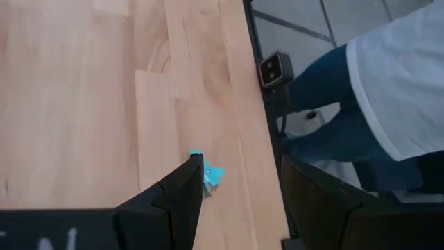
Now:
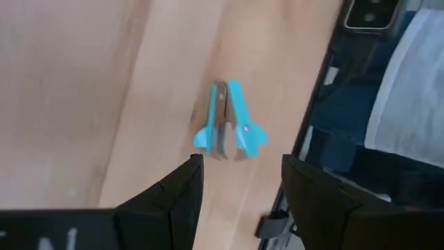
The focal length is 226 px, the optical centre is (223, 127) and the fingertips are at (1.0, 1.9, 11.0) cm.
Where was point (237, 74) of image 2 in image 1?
[201, 143]
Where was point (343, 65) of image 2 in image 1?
[279, 106]
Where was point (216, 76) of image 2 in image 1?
[186, 148]
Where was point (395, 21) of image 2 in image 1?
[283, 70]
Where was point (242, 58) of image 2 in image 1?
[200, 134]
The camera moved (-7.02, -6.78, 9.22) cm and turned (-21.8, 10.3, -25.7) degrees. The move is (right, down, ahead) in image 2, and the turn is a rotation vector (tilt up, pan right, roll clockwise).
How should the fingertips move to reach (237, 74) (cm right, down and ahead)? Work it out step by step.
Same point in image 1: (201, 143)
Lens distortion: small
With the camera's turn undone = (201, 143) rotated by (21.8, -10.3, 25.7) degrees = (172, 34)
Shift in x = 172 - 237 = -65 px
Pixels from centre = 172 - 223 = -51 px
Depth = (focal length × move right - pixels from centre × move ahead) / shift = (226 × (-7.02) - (-51) × 9.22) / (-65) = (-1586.52 - (-470.22)) / (-65) = -1116.3 / (-65) = 17.2 cm
Right of the camera = (x - centre x) × depth / focal length = (237 - 223) × 17.2 / 226 = 1.1 cm
Down from the camera = (y - centre y) × depth / focal length = (74 - 127) × 17.2 / 226 = -4.0 cm
Offset = (right, down, depth) - fingertips = (1.1, -4.0, 17.2) - (1.0, 1.9, 11.0) = (0.1, -5.9, 6.2) cm
Would closing now pinch that exact spot? no
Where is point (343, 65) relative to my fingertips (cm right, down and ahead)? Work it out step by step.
Same point in image 1: (279, 106)
Lens distortion: small
With the camera's turn undone = (279, 106) rotated by (21.8, -10.3, 25.7) degrees = (265, 37)
Shift in x = 265 - 343 = -78 px
Pixels from centre = 265 - 223 = 42 px
Depth = (focal length × move right - pixels from centre × move ahead) / shift = (226 × (-7.02) - 42 × 9.22) / (-78) = (-1586.52 - 387.24) / (-78) = -1973.76 / (-78) = 25.3 cm
Right of the camera ≈ 13.5 cm
Down from the camera ≈ -7.1 cm
Offset = (right, down, depth) - fingertips = (13.5, -7.1, 25.3) - (1.0, 1.9, 11.0) = (12.5, -9.0, 14.3) cm
Would closing now pinch that exact spot? no
